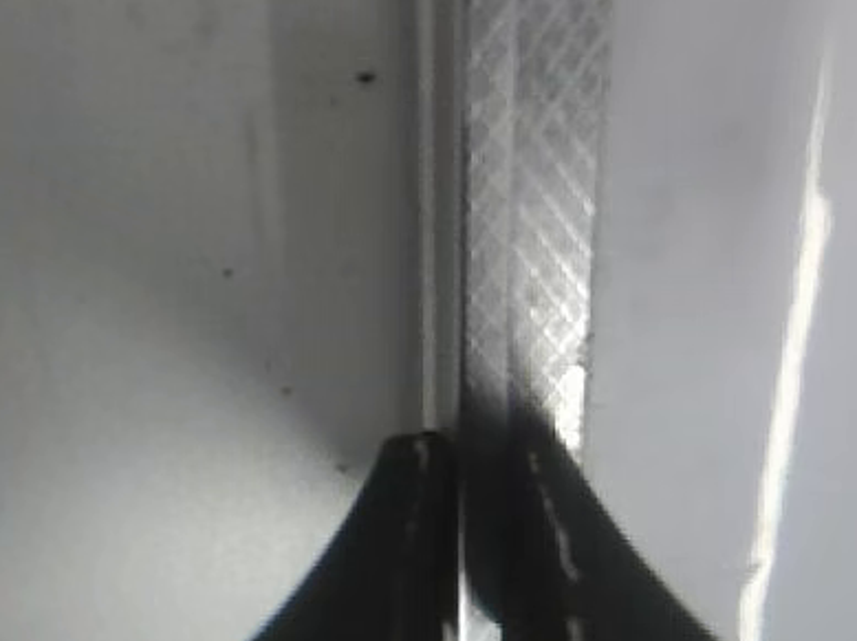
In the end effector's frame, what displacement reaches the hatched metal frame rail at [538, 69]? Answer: 8 millimetres right; 49 millimetres up; 8 millimetres forward
